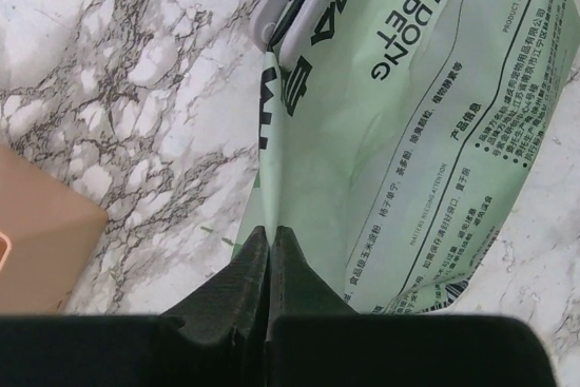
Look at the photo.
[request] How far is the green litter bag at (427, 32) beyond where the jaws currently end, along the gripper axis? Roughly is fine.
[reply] That'd be 7 cm.
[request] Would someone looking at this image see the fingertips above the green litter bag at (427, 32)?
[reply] No.
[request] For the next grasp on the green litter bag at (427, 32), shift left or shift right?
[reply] Right, that's it.
